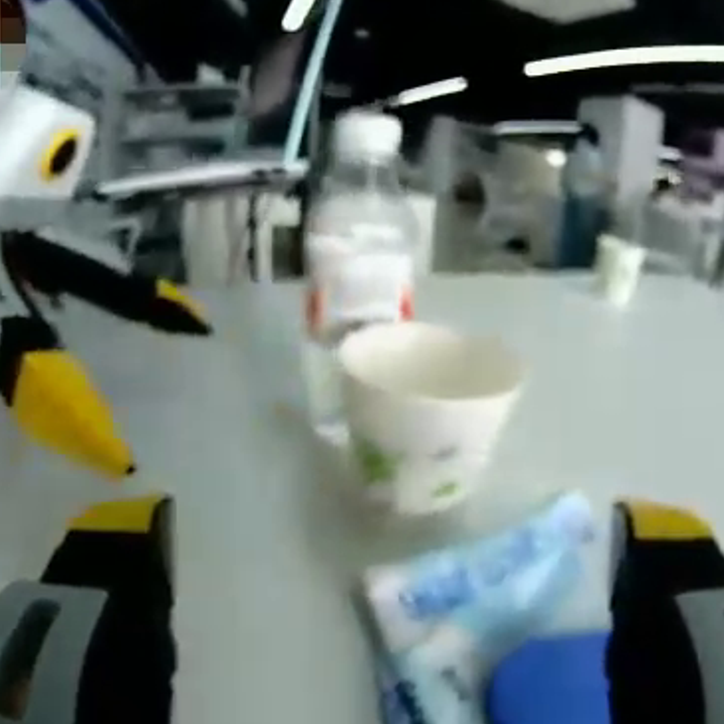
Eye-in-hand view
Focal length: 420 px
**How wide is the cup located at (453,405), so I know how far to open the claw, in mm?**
64 millimetres

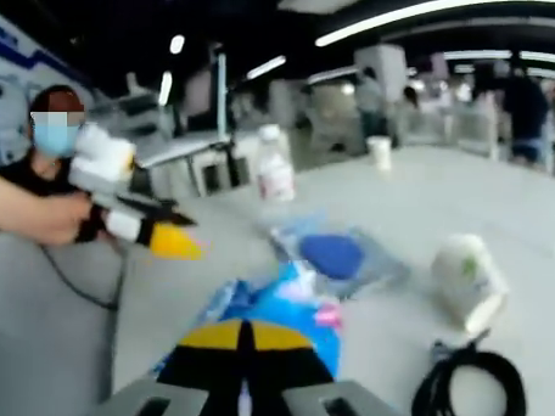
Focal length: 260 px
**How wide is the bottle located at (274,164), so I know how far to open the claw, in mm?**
54 millimetres

